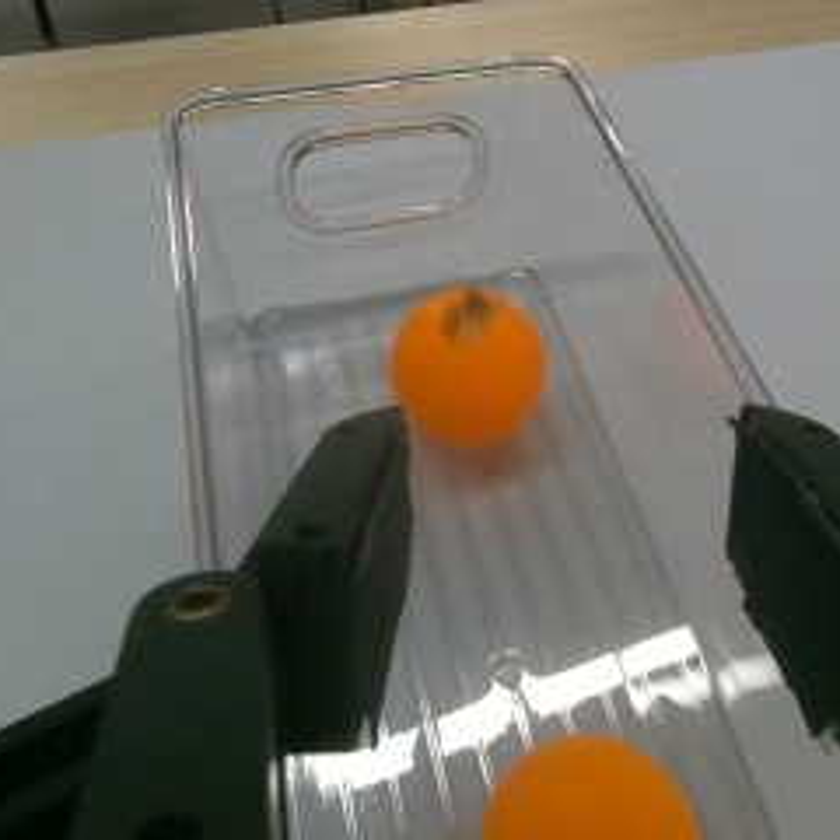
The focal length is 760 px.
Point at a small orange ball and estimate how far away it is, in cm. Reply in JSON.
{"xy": [467, 365], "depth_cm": 18.4}
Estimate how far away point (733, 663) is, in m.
0.182
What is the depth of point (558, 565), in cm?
19.4
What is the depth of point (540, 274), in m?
0.250
